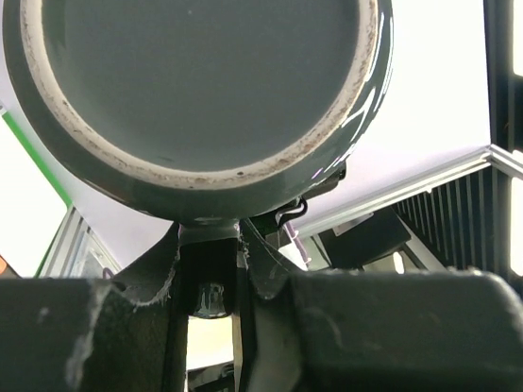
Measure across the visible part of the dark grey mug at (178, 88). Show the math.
Physical size ≈ 8.7 cm
Edge pixels: (15, 88), (385, 88)
Size in the image = 385 - 15 = 370 px
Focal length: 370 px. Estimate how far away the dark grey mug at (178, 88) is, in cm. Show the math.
Distance from the camera = focal length × physical size / size in the image = 370 × 8.7 / 370 = 8.7 cm
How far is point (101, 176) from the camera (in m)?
0.084
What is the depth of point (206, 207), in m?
0.083
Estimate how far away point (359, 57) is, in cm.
8.5
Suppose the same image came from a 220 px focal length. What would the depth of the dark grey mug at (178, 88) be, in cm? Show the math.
Distance from the camera = focal length × physical size / size in the image = 220 × 8.7 / 370 = 5.2 cm
